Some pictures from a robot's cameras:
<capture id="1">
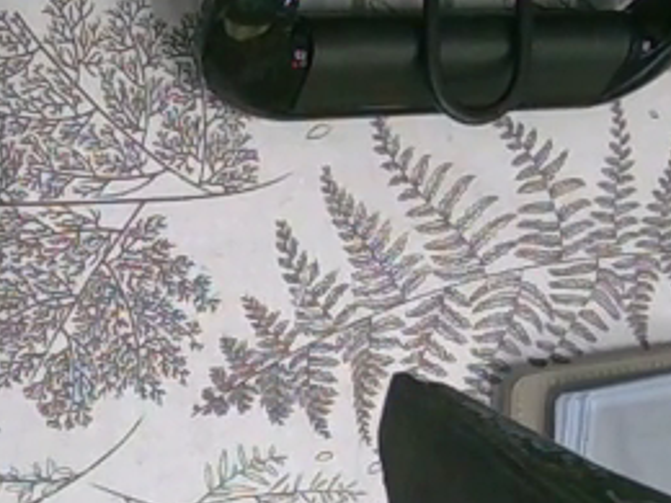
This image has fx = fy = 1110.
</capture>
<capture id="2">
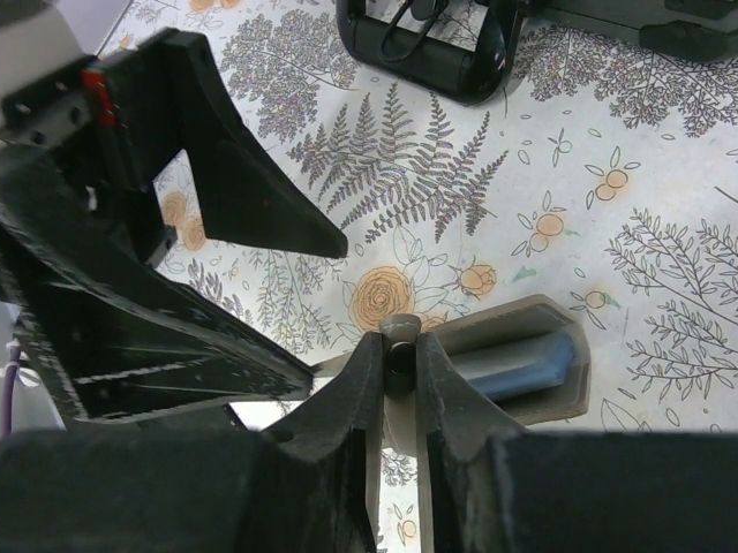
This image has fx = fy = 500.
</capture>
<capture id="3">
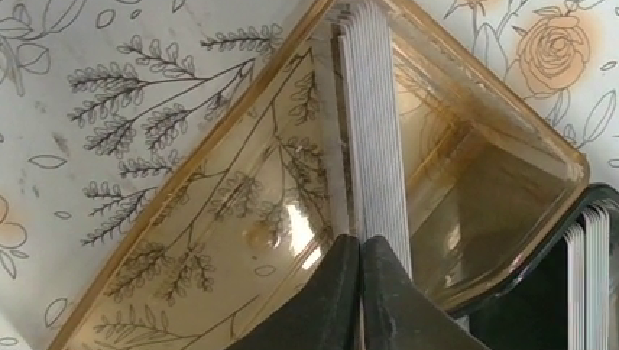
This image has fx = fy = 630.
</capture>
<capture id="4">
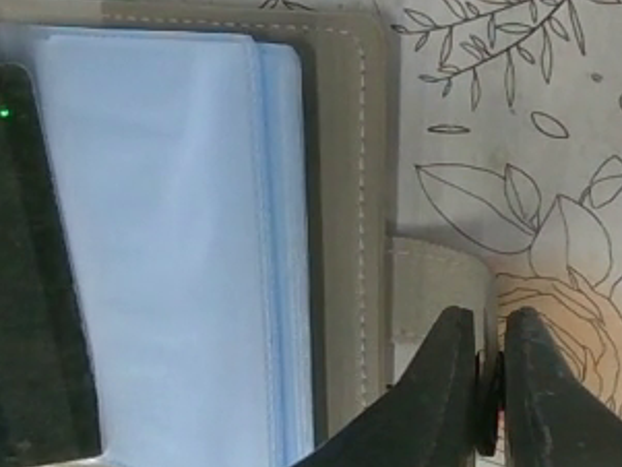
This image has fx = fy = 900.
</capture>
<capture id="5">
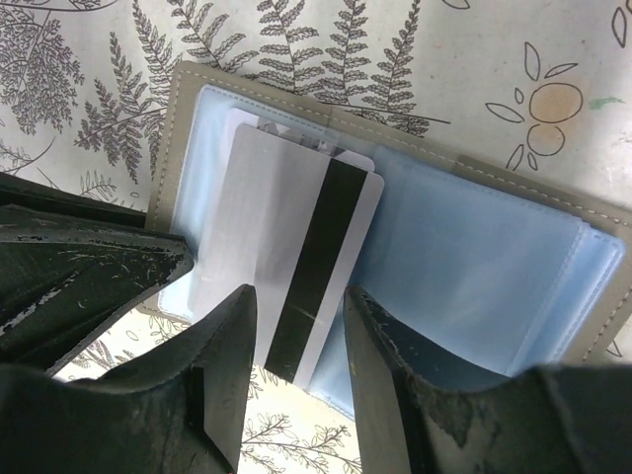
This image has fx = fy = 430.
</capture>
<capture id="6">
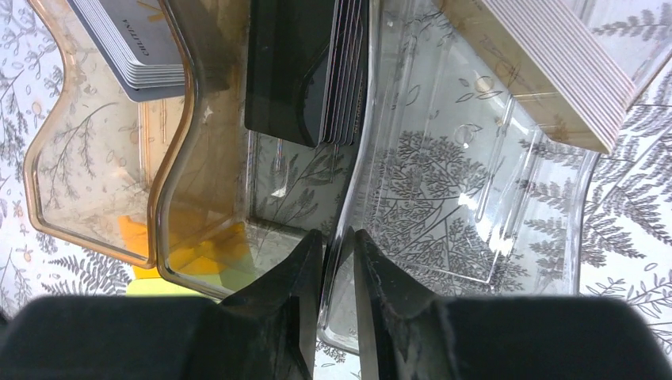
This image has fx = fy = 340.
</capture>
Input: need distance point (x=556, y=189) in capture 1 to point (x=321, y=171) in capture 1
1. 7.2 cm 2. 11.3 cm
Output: 1. 7.2 cm
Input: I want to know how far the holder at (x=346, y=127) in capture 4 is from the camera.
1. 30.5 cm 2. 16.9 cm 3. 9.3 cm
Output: 2. 16.9 cm
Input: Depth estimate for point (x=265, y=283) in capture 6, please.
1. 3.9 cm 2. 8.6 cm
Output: 2. 8.6 cm
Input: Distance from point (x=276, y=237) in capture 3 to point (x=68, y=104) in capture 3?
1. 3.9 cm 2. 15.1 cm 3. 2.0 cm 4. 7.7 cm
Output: 4. 7.7 cm
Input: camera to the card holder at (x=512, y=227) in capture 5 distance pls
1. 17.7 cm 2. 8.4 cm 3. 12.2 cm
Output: 3. 12.2 cm
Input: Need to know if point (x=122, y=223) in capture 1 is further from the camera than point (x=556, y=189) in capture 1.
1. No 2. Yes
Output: 1. No
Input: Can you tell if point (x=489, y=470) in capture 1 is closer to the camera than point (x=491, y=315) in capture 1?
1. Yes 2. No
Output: 1. Yes
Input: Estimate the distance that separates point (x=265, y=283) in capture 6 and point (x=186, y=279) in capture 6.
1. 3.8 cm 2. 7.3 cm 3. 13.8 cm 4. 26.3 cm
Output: 2. 7.3 cm
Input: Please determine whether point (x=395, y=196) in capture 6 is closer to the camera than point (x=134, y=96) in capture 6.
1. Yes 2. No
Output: 2. No
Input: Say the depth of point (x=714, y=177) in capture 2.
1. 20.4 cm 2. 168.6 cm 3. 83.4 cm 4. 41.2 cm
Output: 1. 20.4 cm
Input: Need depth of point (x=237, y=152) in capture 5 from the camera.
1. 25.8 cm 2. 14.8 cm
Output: 2. 14.8 cm
